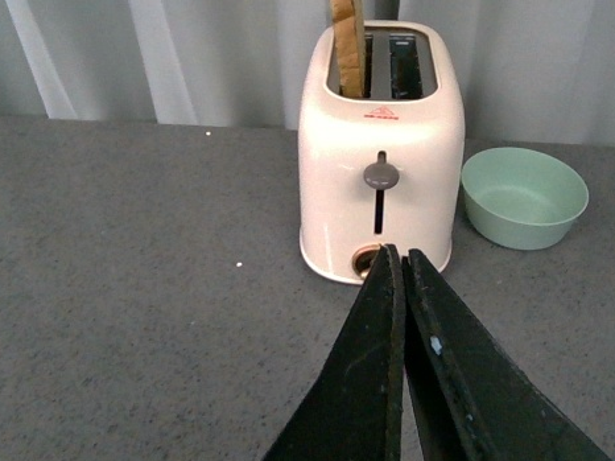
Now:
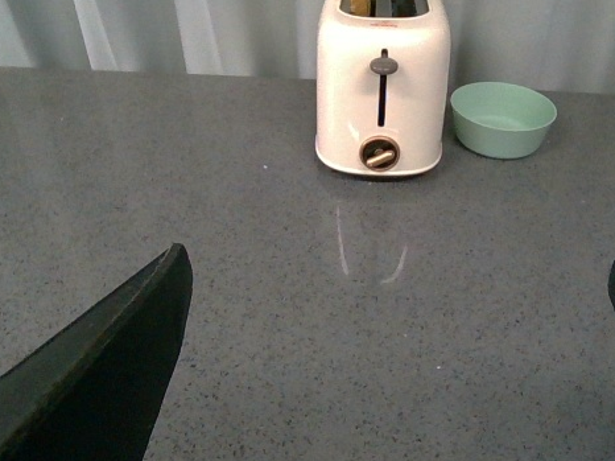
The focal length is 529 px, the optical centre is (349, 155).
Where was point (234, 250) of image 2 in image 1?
[195, 402]
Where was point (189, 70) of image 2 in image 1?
[159, 119]
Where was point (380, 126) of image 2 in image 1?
[377, 234]
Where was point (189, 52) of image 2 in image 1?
[158, 98]
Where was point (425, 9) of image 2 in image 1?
[432, 82]
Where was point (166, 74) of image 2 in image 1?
[133, 123]
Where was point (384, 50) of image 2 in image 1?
[382, 153]
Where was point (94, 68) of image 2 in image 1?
[50, 115]
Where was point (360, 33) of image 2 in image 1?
[353, 129]
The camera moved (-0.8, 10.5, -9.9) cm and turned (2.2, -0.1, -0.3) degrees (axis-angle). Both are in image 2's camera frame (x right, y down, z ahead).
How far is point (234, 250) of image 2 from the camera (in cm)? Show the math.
Match in image 1: (195, 402)
Lens distortion: small
Without the rotation = (195, 402) rotated by (-2.2, 0.1, 0.3) degrees = (192, 426)
Disparity in y = 426 - 250 = 176 px
Pixels from centre = 426 - 155 = 271 px
Depth = (focal length · move down - pixels from centre · move ahead) / disparity = (529 · 10.5 - 271 · (-9.9)) / 176 = (5554.5 - (-2682.9)) / 176 = 8237.4 / 176 = 46.8 cm
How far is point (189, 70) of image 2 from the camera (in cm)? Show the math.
Match in image 1: (159, 119)
Lens distortion: small
Without the rotation = (159, 119) rotated by (-2.2, 0.1, 0.3) degrees = (161, 138)
Disparity in y = 138 - 70 = 68 px
Pixels from centre = 138 - 155 = -17 px
Depth = (focal length · move down - pixels from centre · move ahead) / disparity = (529 · 10.5 - (-17) · (-9.9)) / 68 = (5554.5 - 168.3) / 68 = 5386.2 / 68 = 79.2 cm
